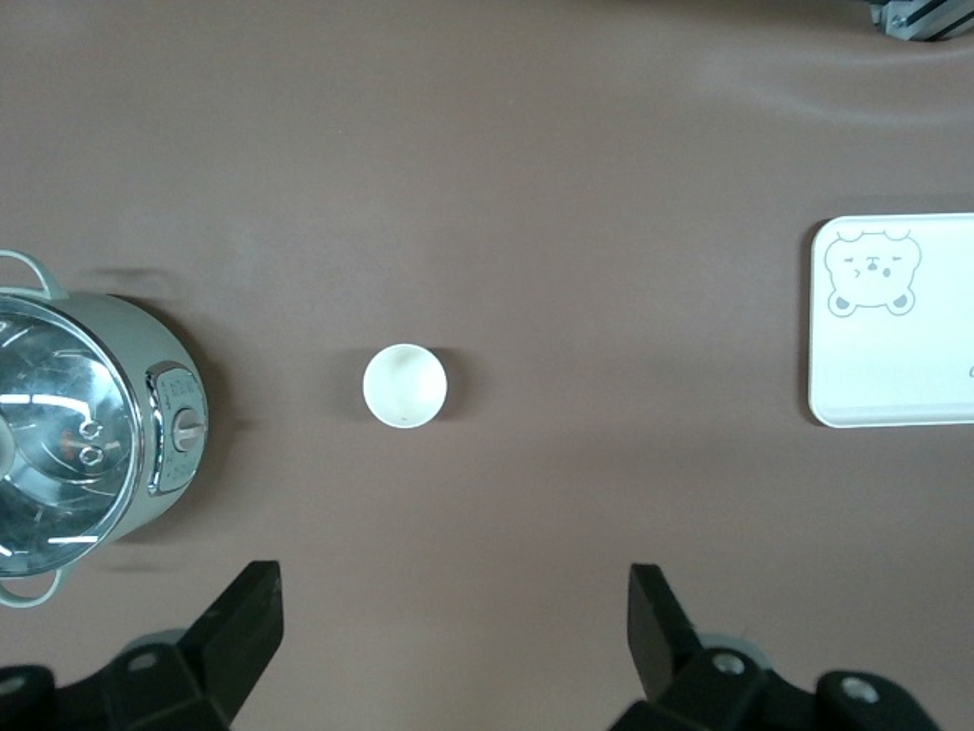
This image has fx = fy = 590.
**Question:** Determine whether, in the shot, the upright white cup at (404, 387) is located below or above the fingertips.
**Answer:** above

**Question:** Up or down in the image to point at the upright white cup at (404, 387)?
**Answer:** up

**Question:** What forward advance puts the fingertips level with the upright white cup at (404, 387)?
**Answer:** approx. 15.1 in

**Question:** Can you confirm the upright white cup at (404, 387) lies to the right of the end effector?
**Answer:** no

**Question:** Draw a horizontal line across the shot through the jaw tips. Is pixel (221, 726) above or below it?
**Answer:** below

